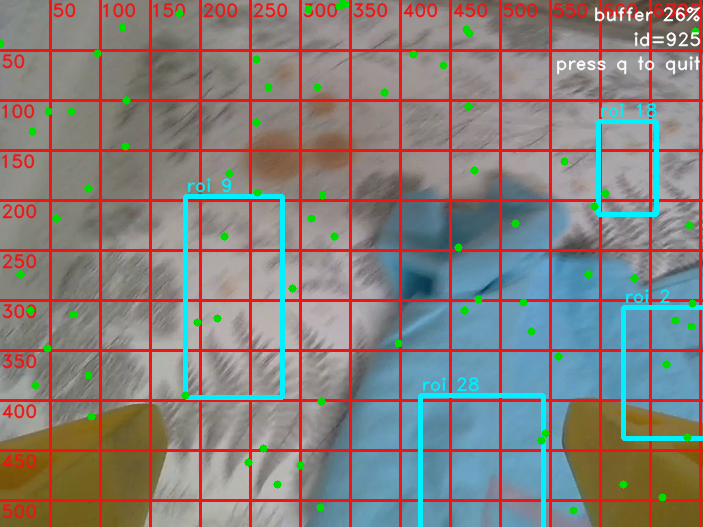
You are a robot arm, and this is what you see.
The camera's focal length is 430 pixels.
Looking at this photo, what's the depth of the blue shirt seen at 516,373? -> roughly 265 millimeters
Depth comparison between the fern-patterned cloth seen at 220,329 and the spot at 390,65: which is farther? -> the spot at 390,65
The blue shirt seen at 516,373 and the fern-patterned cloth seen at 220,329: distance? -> roughly 184 millimeters
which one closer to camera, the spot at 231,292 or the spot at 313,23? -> the spot at 231,292
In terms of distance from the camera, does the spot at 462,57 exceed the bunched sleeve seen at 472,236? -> yes
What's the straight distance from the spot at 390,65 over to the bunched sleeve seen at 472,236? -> roughly 150 millimeters
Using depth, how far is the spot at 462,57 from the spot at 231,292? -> roughly 247 millimeters
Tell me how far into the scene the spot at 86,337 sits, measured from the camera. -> roughly 248 millimeters
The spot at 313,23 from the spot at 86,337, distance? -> roughly 270 millimeters
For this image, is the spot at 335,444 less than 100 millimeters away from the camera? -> no
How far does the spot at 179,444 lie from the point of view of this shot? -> roughly 238 millimeters
